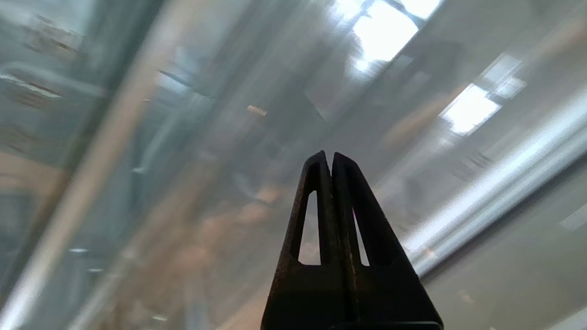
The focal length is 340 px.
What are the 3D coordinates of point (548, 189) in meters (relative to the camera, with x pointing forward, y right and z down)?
(0.195, 0.152, 0.015)

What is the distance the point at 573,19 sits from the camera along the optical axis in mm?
173

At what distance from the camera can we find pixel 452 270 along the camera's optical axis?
22.3 cm

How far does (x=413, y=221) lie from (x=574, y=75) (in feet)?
0.373

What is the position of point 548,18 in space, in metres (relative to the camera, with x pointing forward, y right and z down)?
(0.177, 0.136, -0.078)

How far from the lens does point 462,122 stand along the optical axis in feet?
0.633

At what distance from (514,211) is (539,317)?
2.40 inches

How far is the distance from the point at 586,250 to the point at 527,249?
0.028 meters

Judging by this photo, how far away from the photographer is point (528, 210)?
0.202 meters

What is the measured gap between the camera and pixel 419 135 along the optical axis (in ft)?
0.661

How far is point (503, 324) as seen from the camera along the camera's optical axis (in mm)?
195

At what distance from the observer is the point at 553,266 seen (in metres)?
0.187

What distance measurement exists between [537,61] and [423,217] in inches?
4.15

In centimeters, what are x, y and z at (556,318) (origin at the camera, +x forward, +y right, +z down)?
(17.8, 14.5, 8.5)

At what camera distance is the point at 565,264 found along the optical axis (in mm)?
183

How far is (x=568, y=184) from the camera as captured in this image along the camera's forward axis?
0.631 feet

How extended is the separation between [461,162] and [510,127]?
0.101ft

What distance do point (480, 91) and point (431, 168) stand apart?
1.99 inches
